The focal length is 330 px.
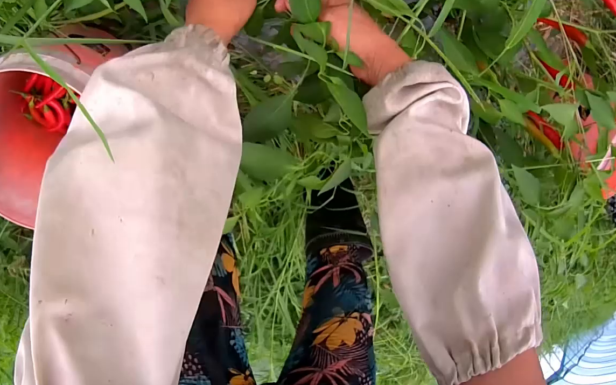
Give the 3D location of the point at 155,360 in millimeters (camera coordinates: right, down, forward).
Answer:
(-76, 87, 141)

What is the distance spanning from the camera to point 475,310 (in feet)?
0.670

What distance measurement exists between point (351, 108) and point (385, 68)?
0.221 ft

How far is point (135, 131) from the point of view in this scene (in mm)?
185

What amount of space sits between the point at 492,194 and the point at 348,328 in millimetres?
393

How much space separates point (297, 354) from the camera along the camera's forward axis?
0.533 metres

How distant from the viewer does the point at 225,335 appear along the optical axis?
453mm

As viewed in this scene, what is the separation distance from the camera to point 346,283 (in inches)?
23.12

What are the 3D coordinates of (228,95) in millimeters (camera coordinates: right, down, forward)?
(-62, -79, 255)

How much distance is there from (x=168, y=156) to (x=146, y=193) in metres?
0.027

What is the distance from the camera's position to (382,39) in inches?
11.39

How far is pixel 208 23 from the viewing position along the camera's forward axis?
26.6cm

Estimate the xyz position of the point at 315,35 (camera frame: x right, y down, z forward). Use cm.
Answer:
(1.3, -15.2, 29.8)

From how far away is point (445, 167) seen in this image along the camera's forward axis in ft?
0.840

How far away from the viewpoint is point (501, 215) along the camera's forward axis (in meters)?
0.220
